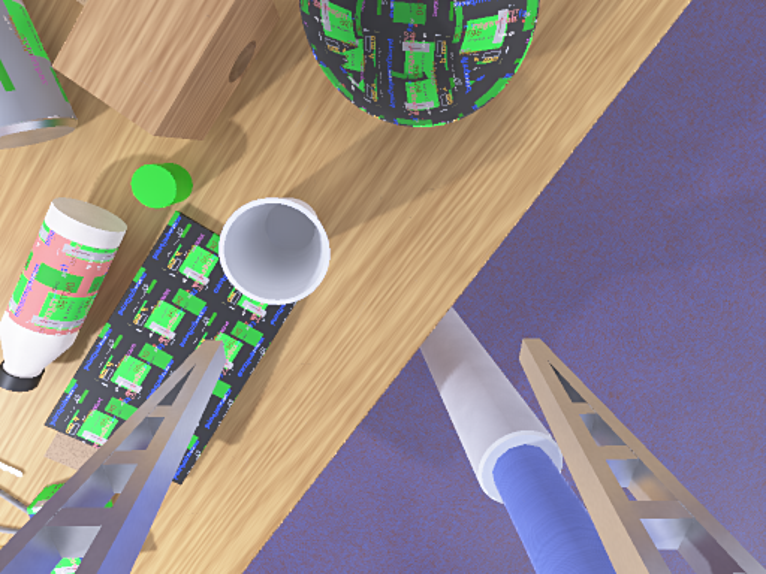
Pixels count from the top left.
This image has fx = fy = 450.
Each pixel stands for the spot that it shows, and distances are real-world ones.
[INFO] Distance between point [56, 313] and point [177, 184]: 13.5 centimetres
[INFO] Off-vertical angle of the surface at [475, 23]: 42 degrees
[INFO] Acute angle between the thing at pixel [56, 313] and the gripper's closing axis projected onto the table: 59 degrees
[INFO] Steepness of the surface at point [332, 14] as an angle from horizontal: 51 degrees
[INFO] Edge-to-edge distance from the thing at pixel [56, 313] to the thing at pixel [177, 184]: 3.1 centimetres
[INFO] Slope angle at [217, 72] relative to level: 90 degrees
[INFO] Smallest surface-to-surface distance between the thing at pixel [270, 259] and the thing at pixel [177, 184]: 5.6 centimetres
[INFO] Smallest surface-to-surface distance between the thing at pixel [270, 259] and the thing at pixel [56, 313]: 9.8 centimetres
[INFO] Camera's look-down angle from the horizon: 72 degrees
